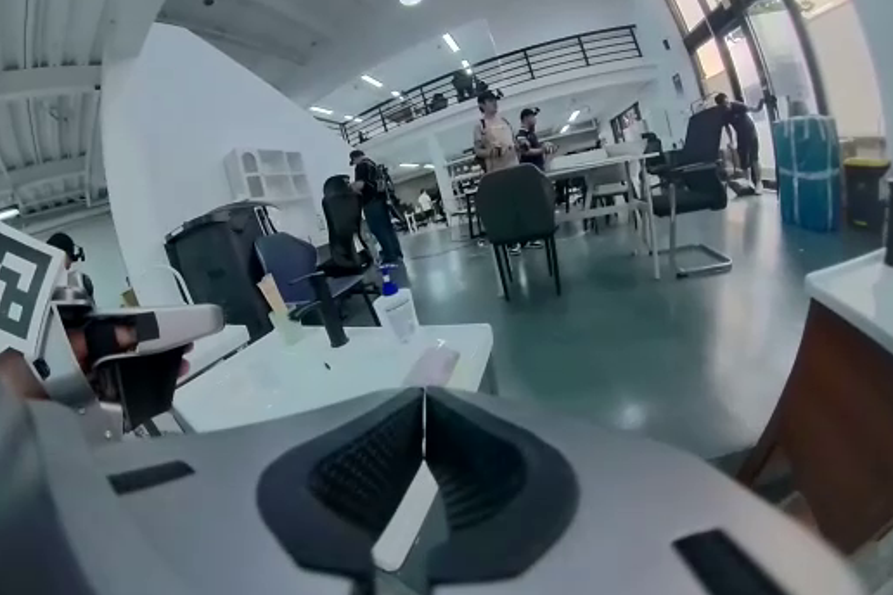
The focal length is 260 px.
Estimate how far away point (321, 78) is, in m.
5.754
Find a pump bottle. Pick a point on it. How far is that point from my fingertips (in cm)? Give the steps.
Where the fingertips would meet: at (408, 383), depth: about 10.7 cm
Pump bottle: at (393, 308), depth: about 45.0 cm
Forward = object depth - fingertip depth = 45.0 - 10.7 = 34.3 cm
Right of the fingertips: about -4.8 cm
Down from the fingertips: about 3.2 cm
Distance = sqrt(forward^2 + right^2 + down^2) = sqrt(34.3^2 + (-4.8)^2 + 3.2^2) = 34.8 cm
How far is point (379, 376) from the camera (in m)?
0.415
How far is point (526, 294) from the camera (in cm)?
157.2
